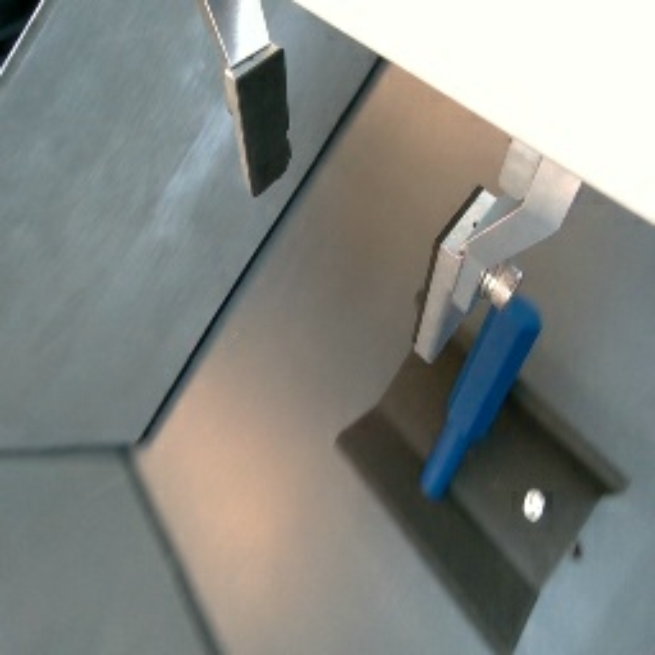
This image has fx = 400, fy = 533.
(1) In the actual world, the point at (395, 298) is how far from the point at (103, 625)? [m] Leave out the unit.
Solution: 0.266
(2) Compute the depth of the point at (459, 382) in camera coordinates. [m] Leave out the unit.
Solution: 0.205
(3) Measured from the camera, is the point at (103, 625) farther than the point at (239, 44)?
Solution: Yes
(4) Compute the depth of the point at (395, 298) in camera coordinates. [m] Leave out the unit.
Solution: 0.289
